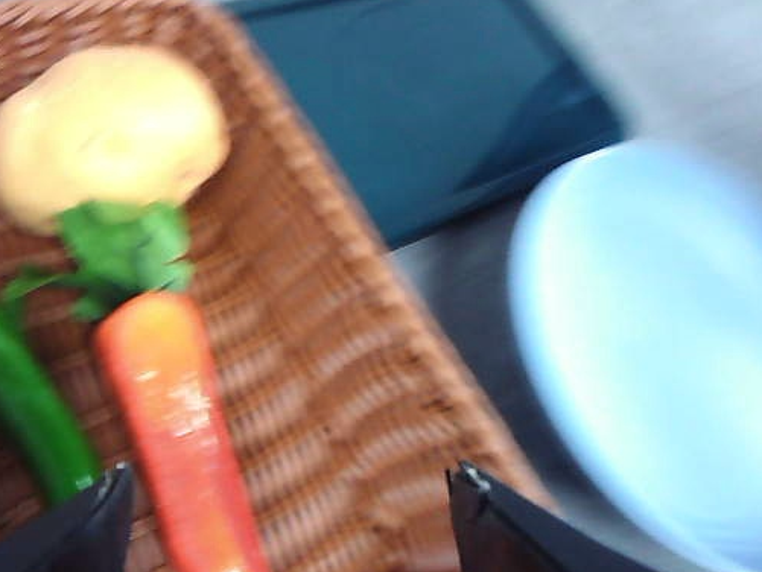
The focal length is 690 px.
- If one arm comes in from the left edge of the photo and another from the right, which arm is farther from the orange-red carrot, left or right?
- Right.
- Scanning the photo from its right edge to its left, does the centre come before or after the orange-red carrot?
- Before.
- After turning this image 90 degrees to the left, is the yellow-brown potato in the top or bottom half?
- Bottom.
